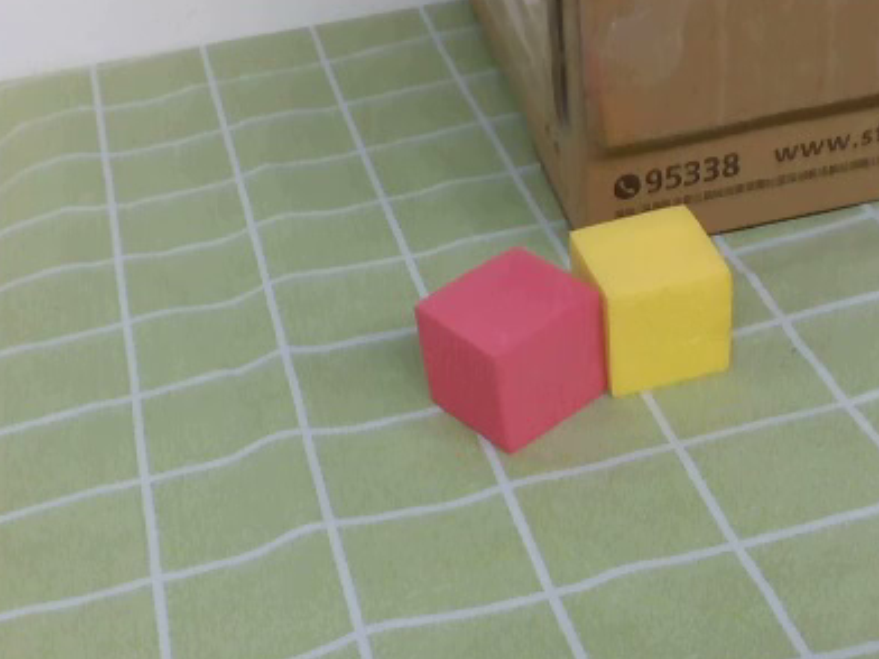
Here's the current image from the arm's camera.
Query: Is the yellow cube at pixel x=660, y=276 more than 1.4 centimeters in width?
Result: Yes.
